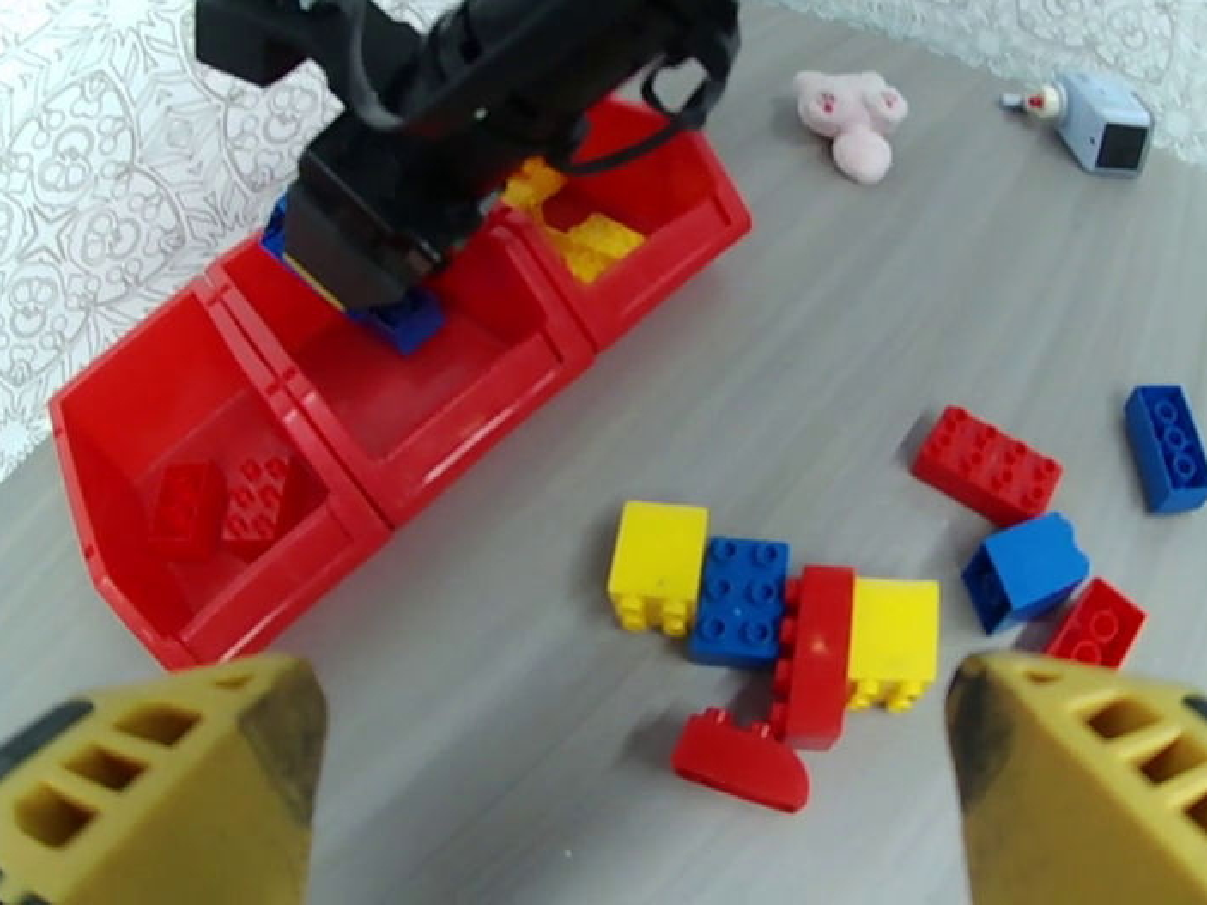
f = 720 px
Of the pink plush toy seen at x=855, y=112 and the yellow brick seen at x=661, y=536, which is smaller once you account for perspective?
the yellow brick

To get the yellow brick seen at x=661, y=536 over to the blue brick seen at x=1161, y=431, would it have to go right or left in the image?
right

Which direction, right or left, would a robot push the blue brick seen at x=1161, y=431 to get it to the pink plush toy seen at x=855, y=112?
left

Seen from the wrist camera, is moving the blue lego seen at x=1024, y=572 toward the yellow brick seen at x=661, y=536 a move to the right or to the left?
left

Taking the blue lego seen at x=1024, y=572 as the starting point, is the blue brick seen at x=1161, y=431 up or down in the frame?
up

